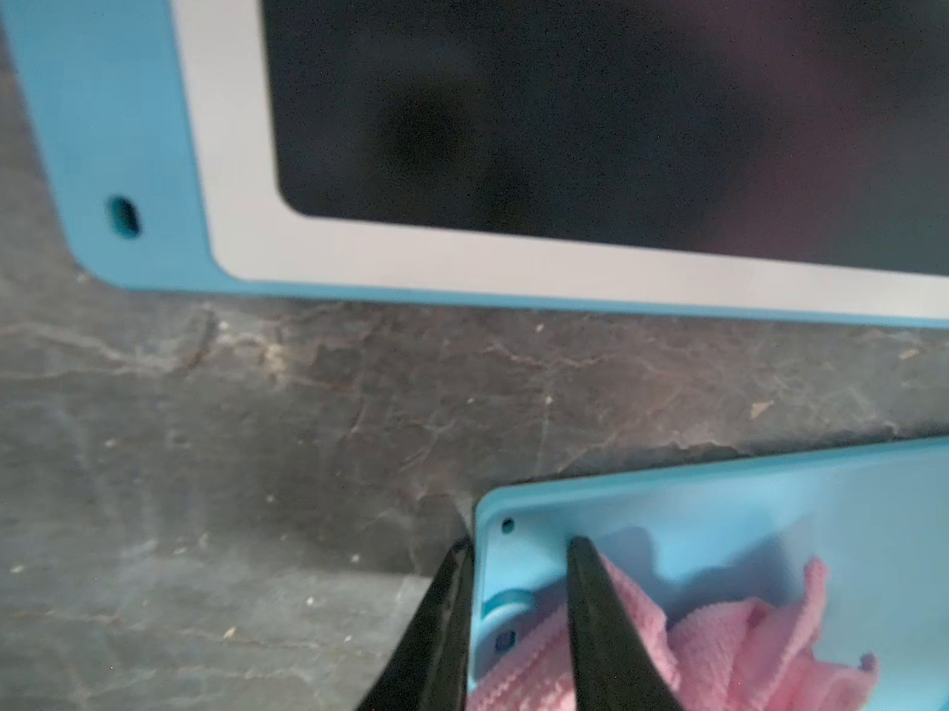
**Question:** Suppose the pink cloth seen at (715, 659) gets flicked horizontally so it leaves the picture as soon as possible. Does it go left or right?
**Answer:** right

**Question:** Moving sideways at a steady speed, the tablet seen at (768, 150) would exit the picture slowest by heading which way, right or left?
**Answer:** left

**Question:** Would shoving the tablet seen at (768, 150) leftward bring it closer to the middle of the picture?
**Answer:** yes

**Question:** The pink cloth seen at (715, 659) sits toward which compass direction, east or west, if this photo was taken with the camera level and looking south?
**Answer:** west

